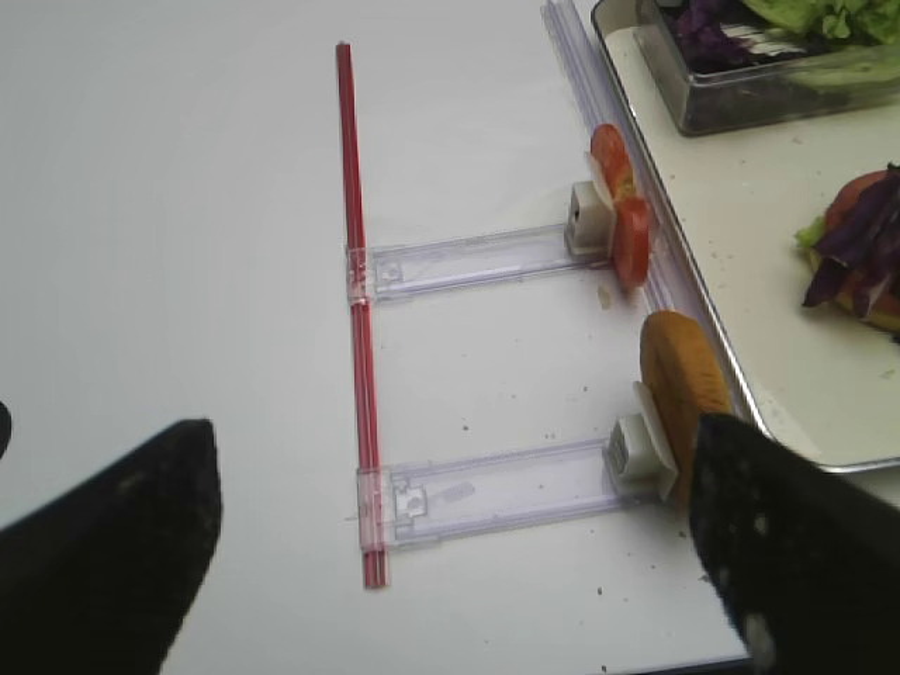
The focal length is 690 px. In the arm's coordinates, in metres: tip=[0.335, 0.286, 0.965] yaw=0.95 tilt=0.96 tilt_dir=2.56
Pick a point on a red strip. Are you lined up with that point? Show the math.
Red strip: at (360, 312)
Where the gripper would land if lowered straight down: (477, 640)
Offset right in the picture ~ -0.063 m
Offset up in the picture ~ 0.172 m
Picture right, in the arm's axes = (cos(yaw), sin(yaw)) = (cos(0.95), sin(0.95)) = (0.582, 0.813)
Picture up, in the arm's axes = (-sin(yaw), cos(yaw)) = (-0.813, 0.582)
Move = offset right * picture right + offset up * picture up = -0.063 * (0.582, 0.813) + 0.172 * (-0.813, 0.582) = (-0.177, 0.049) m
Target = tip + move = (0.335, 0.286) + (-0.177, 0.049) = (0.158, 0.335) m
Length of the move = sqrt((-0.177)**2 + 0.049**2) = 0.184 m
Lined up (within 0.02 m)? 0.184 >= 0.02, so no
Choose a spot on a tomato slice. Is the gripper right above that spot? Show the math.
Tomato slice: at (633, 211)
Where the gripper would land if lowered straight down: (477, 640)
Offset right in the picture ~ 0.084 m
Offset up in the picture ~ 0.187 m
Picture right, in the arm's axes = (cos(yaw), sin(yaw)) = (cos(0.95), sin(0.95)) = (0.582, 0.813)
Picture up, in the arm's axes = (-sin(yaw), cos(yaw)) = (-0.813, 0.582)
Move = offset right * picture right + offset up * picture up = 0.084 * (0.582, 0.813) + 0.187 * (-0.813, 0.582) = (-0.103, 0.177) m
Target = tip + move = (0.335, 0.286) + (-0.103, 0.177) = (0.232, 0.463) m
Length of the move = sqrt((-0.103)**2 + 0.177**2) = 0.205 m
Lined up (within 0.02 m)? 0.205 >= 0.02, so no
